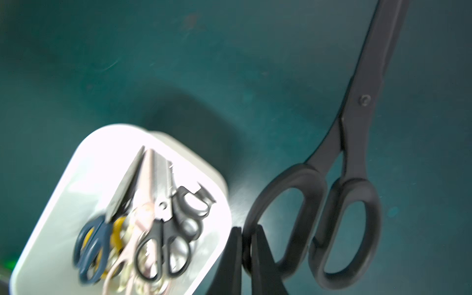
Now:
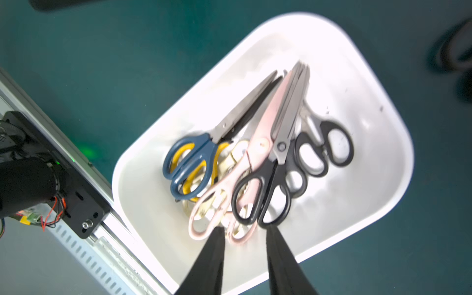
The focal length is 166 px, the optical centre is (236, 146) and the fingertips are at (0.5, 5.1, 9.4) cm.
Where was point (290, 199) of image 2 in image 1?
[190, 244]
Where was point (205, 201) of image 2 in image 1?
[114, 276]
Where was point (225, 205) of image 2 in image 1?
[132, 272]
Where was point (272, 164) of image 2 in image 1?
[159, 222]
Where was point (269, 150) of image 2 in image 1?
[153, 212]
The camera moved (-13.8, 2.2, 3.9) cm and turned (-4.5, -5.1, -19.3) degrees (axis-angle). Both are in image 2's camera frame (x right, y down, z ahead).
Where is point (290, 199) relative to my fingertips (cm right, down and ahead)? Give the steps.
In image 1: (190, 244)
Lens distortion: small
Corrected for the turn = (190, 244) rotated by (4.5, 5.1, 19.3) degrees = (181, 208)
Disparity in x = 181 - 290 = -109 px
Pixels from centre = 181 - 236 = -55 px
Depth = (focal length × move right - pixels from centre × move ahead) / disparity = (166 × (-13.8) - (-55) × 3.9) / (-109) = (-2290.8 - (-214.5)) / (-109) = -2076.3 / (-109) = 19.0 cm
Right of the camera ≈ 6.2 cm
Down from the camera ≈ 5.8 cm
Offset = (right, down, depth) - fingertips = (6.2, 5.8, 19.0) - (0.5, 5.1, 9.4) = (5.7, 0.7, 9.6) cm
Between the fingers? no
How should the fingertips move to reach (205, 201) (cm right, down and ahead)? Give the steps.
In image 1: (114, 276)
Lens distortion: small
Corrected for the turn = (114, 276) rotated by (4.5, 5.1, 19.3) degrees = (111, 210)
Disparity in x = 111 - 205 = -94 px
Pixels from centre = 111 - 236 = -125 px
Depth = (focal length × move right - pixels from centre × move ahead) / disparity = (166 × (-13.8) - (-125) × 3.9) / (-94) = (-2290.8 - (-487.5)) / (-94) = -1803.3 / (-94) = 19.2 cm
Right of the camera ≈ -3.5 cm
Down from the camera ≈ 5.9 cm
Offset = (right, down, depth) - fingertips = (-3.5, 5.9, 19.2) - (0.5, 5.1, 9.4) = (-4.0, 0.8, 9.8) cm
Between the fingers? no
